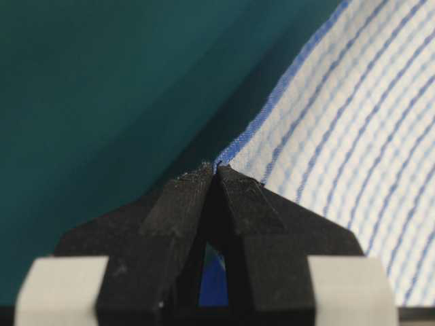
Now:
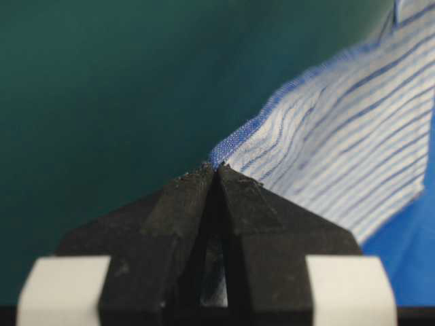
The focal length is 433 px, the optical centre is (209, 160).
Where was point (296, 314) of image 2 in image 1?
on the gripper
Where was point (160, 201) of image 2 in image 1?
on the gripper
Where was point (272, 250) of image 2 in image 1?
on the gripper
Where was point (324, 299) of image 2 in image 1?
on the gripper
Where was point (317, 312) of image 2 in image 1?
on the gripper
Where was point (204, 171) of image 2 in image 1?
on the gripper
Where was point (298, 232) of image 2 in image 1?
on the gripper
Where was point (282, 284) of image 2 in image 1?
on the gripper
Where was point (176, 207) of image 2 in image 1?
on the gripper
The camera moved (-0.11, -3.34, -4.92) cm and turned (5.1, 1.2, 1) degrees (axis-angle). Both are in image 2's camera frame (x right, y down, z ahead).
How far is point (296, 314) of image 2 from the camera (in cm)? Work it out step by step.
In image 1: it moves with the camera, so can't triangulate
Depth by eye: about 7.1 cm
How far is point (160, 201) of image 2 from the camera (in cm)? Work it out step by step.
In image 1: it moves with the camera, so can't triangulate
Depth by eye: about 11.4 cm
